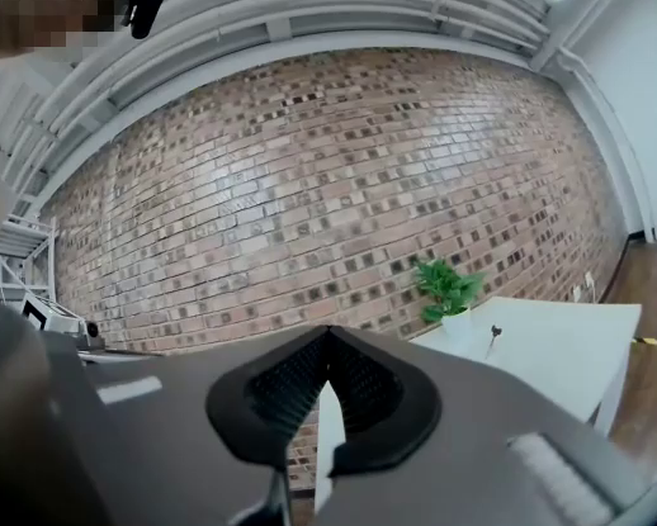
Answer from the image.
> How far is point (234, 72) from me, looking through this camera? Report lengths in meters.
0.740 m
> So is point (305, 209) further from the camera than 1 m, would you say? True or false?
false
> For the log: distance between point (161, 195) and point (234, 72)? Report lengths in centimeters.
85.1 cm
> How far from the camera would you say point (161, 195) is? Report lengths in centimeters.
71.1 cm
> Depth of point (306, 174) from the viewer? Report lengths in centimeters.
72.0 cm
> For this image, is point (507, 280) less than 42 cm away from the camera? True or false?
false
